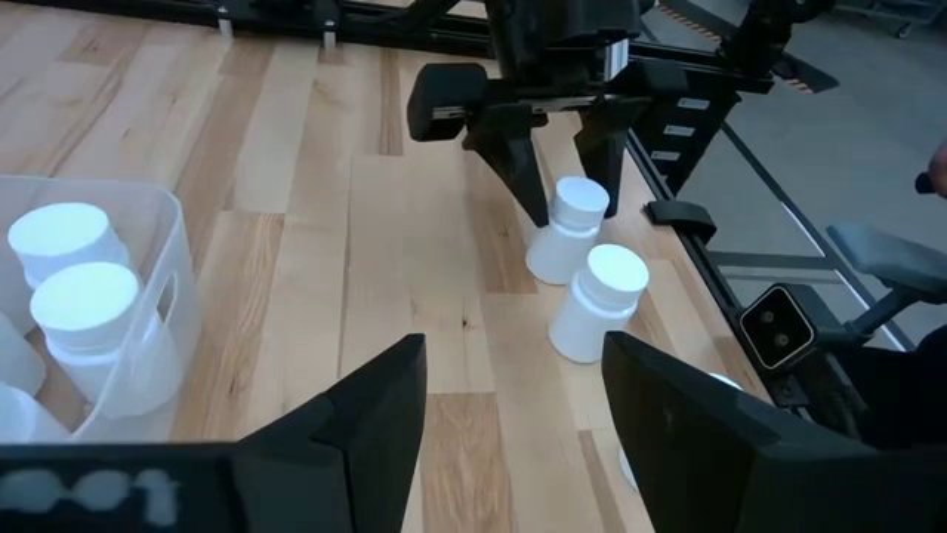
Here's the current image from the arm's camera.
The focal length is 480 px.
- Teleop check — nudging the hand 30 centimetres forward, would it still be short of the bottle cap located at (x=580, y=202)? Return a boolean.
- False
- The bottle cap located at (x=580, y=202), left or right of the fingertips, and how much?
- 5.4 centimetres right.
